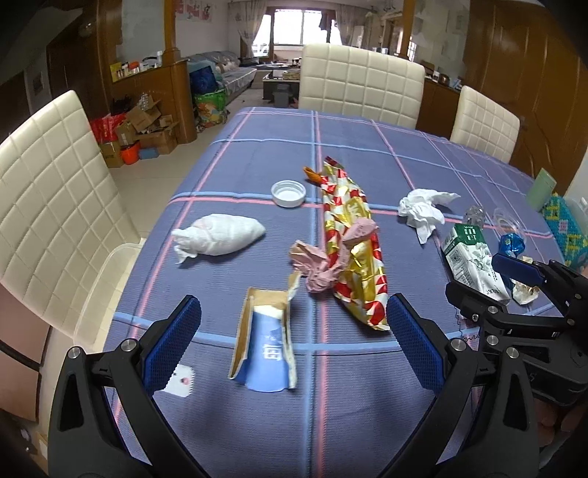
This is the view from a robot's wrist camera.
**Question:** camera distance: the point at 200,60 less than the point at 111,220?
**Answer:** No

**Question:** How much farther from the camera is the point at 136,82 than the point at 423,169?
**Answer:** Approximately 106.7cm.

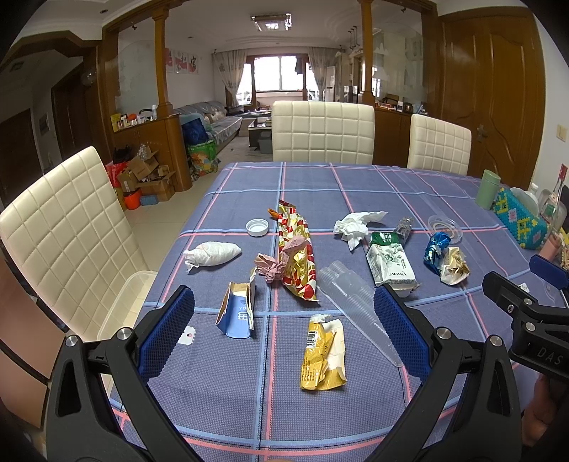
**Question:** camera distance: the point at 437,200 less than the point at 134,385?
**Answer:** No

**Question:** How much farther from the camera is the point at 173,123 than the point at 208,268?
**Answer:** Approximately 158.3cm.

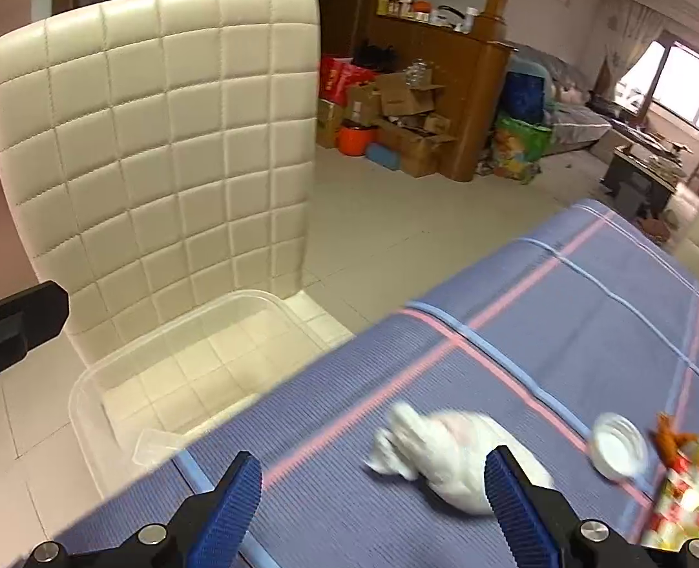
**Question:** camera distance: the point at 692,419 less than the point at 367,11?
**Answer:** Yes

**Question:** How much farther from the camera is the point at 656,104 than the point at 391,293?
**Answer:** Approximately 246.5cm.

